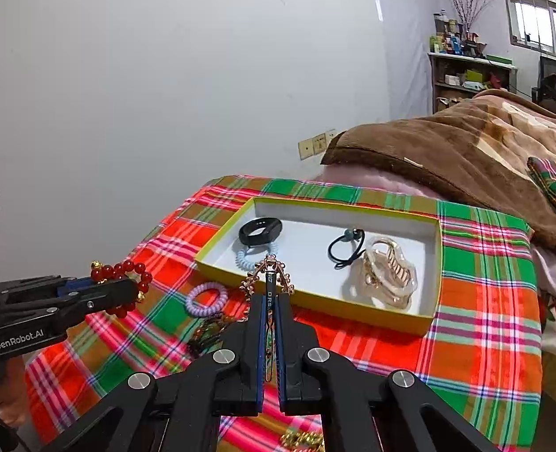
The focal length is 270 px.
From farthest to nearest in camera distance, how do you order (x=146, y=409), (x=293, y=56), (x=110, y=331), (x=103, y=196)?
1. (x=293, y=56)
2. (x=103, y=196)
3. (x=110, y=331)
4. (x=146, y=409)

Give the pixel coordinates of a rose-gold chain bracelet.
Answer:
[286, 281]

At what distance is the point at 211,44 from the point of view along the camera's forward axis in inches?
32.32

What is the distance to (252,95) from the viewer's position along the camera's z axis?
1.018 m

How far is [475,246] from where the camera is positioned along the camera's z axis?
0.947 ft

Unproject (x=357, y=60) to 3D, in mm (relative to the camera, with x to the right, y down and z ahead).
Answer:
(441, -906, 1251)

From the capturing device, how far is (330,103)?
1268 millimetres

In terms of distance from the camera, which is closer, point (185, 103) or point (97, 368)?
point (97, 368)

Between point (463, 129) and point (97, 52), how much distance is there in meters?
1.102

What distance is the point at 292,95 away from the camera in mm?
1125

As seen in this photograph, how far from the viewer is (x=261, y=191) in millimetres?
499

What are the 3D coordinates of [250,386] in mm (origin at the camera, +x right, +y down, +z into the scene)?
(-8, 46, 69)

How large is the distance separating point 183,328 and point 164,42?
91.1 cm

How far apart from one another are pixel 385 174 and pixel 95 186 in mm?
883

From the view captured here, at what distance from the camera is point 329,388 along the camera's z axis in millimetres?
63

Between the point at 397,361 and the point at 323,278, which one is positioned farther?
the point at 323,278

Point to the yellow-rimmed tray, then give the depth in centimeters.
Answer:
(313,303), 26.0 centimeters

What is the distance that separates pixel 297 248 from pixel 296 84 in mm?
1013

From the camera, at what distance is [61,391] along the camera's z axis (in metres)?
0.207
